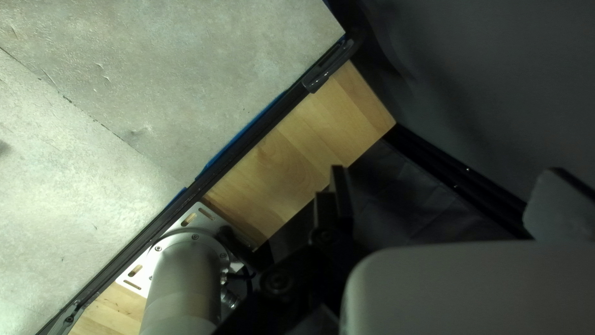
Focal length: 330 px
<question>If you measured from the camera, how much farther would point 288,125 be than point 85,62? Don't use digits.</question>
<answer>Nine centimetres.</answer>
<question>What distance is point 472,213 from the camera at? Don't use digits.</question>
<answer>Fifty-four centimetres.</answer>
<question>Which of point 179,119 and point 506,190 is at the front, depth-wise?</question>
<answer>Point 179,119.</answer>
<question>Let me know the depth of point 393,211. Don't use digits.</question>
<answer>Sixty-seven centimetres.</answer>
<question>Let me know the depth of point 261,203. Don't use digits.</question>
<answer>Fifty-two centimetres.</answer>
